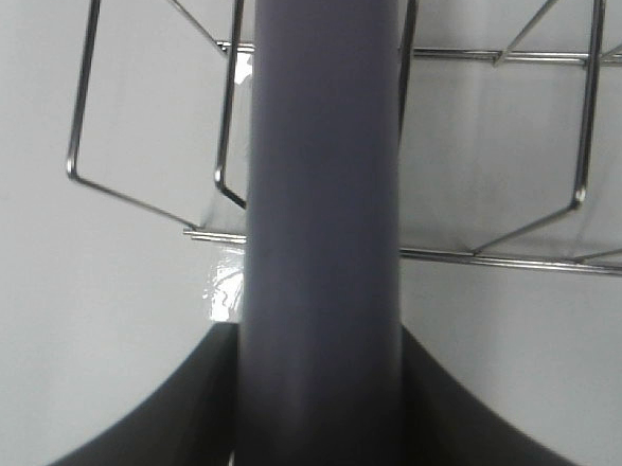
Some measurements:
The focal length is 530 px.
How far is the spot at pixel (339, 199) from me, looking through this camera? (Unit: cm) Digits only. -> 9.8
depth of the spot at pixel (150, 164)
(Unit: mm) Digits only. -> 231
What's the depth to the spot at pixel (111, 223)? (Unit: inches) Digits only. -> 9.1
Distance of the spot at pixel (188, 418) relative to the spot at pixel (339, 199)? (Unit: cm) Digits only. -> 4.5
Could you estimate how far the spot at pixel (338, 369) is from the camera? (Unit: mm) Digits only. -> 95
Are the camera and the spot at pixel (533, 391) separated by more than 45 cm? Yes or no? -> no
